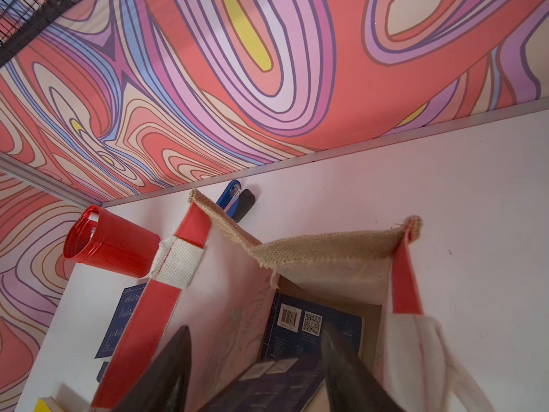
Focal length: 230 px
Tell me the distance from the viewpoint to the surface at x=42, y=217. 64.5 cm.
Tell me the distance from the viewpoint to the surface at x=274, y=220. 45.1 cm.
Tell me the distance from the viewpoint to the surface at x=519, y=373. 25.5 cm.
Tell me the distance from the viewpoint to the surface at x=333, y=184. 43.3 cm.
